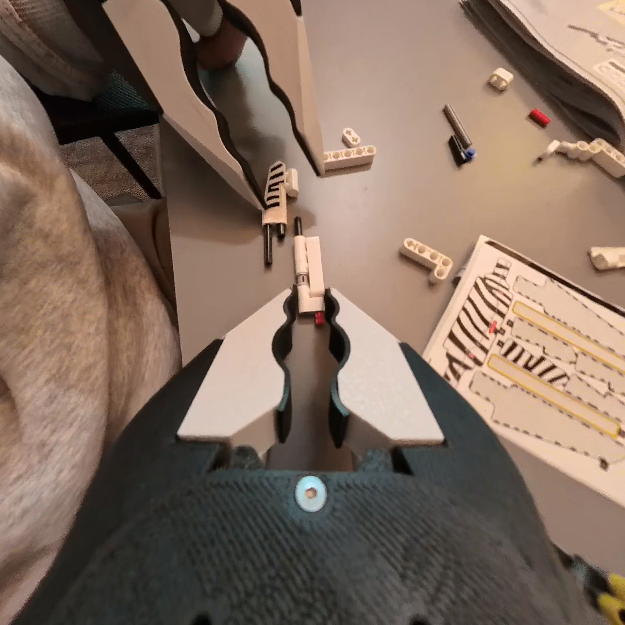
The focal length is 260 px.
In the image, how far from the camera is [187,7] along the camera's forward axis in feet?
0.470

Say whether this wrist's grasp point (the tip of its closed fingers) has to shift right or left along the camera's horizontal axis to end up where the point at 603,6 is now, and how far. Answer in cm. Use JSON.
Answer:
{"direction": "right", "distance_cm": 23.7}

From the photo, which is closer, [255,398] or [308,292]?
[255,398]

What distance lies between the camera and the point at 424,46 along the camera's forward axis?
217 millimetres

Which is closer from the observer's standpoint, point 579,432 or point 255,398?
point 255,398

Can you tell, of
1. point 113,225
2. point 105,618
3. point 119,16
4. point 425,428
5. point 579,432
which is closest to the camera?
point 105,618

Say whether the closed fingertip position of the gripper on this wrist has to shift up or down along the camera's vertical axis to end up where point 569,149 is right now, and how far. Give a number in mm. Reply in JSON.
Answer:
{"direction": "up", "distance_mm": 101}

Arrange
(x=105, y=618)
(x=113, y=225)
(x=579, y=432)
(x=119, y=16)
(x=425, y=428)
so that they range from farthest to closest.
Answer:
(x=113, y=225) > (x=579, y=432) > (x=119, y=16) > (x=425, y=428) > (x=105, y=618)

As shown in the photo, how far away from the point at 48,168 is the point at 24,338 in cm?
8.9

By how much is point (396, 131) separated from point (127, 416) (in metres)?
0.265

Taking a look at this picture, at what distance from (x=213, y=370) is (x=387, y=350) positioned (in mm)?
58

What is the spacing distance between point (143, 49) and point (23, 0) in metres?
0.121

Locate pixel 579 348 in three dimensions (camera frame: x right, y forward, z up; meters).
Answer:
(0.154, 0.151, -0.021)

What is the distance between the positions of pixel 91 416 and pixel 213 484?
0.130m

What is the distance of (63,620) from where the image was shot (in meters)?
0.037

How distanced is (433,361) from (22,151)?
9.27 inches

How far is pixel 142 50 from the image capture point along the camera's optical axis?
120 millimetres

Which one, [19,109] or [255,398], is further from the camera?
[19,109]

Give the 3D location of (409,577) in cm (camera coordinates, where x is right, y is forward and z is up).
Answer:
(1.5, 4.0, -4.1)

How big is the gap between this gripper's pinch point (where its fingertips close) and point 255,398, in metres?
0.090

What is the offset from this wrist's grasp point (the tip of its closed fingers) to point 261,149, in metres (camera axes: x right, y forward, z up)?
(-0.036, 0.033, 0.101)

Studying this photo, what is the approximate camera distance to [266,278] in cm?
16.0

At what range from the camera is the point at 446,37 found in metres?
0.221

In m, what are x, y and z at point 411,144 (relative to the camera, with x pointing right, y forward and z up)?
(0.072, 0.190, 0.122)

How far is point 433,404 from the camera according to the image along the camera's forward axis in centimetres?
7.2

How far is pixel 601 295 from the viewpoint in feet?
0.533

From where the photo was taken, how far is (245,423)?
6.6cm
